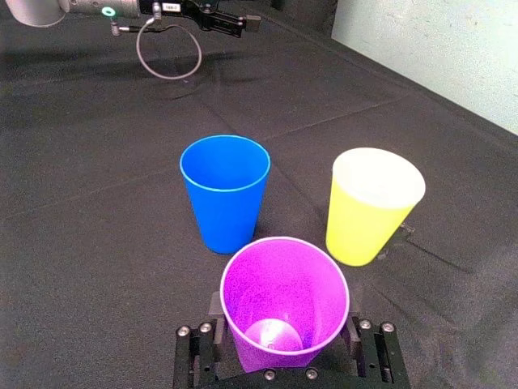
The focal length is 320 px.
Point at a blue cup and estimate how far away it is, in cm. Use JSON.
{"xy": [225, 168], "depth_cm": 26.3}
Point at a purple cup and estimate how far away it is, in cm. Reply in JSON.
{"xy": [285, 292], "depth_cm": 18.9}
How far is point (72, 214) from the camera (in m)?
0.289
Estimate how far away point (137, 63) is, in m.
0.527
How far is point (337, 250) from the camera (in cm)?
26.2
